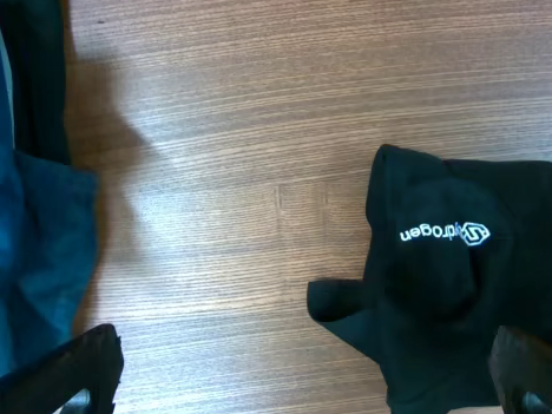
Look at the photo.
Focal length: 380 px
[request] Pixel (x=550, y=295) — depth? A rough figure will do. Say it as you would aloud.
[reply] twenty-seven centimetres
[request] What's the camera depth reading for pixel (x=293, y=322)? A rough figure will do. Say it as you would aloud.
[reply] thirty-one centimetres
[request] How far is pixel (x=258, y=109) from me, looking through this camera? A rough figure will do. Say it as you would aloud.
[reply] thirty centimetres
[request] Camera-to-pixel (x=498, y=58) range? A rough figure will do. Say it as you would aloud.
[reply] twenty-eight centimetres
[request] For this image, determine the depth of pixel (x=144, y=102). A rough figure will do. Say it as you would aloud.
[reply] thirty centimetres
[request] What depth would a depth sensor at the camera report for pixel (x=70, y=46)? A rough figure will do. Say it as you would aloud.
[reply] thirty centimetres
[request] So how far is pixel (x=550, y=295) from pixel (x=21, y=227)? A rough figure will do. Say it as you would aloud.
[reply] thirty-six centimetres
